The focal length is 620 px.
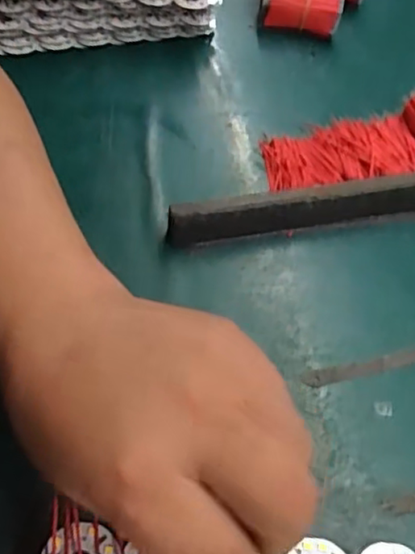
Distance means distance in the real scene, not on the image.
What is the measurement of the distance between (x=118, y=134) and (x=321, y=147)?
0.148 metres

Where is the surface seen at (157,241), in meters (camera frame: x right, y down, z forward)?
(-0.032, -0.023, 0.394)

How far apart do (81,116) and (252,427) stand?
0.327m

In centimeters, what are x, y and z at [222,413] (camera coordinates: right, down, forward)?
(0.4, 4.1, 19.4)

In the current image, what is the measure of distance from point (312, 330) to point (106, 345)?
0.172m

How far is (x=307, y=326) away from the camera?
36.0 cm

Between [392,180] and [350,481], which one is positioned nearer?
[350,481]

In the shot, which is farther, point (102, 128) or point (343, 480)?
point (102, 128)

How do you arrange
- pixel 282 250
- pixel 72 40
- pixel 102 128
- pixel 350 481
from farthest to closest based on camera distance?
1. pixel 72 40
2. pixel 102 128
3. pixel 282 250
4. pixel 350 481

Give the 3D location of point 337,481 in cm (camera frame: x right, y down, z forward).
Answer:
(6.2, 9.7, 30.6)

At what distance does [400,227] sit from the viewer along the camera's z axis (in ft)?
1.376

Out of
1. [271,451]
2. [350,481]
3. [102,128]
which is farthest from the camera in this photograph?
[102,128]

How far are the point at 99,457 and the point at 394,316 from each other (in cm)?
23.2

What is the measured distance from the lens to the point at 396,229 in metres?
0.419

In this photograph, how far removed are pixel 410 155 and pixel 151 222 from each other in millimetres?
197

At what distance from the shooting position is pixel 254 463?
19.1 cm

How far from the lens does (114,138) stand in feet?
1.456

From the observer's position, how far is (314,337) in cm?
35.5

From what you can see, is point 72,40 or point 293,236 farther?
point 72,40

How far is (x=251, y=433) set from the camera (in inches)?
7.68

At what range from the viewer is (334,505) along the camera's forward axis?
0.299 m

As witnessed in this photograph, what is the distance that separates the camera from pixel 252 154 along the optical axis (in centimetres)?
45.0

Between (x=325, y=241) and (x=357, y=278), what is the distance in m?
0.036
